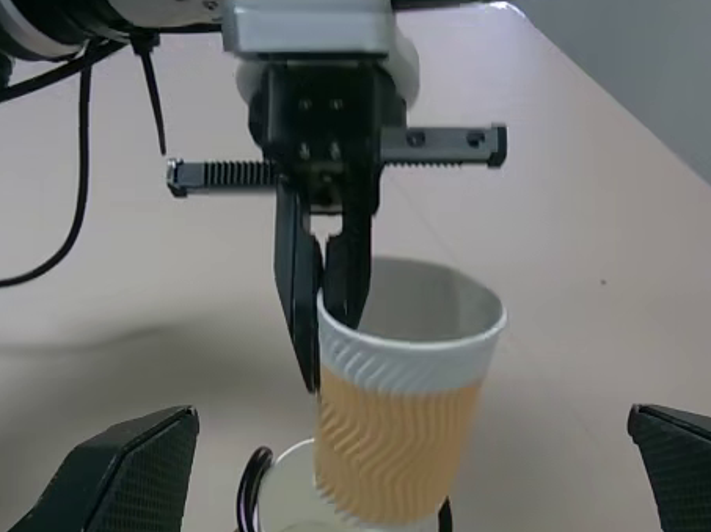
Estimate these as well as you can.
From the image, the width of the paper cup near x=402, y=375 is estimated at 5.3 centimeters.
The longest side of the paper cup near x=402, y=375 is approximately 9.8 centimeters.
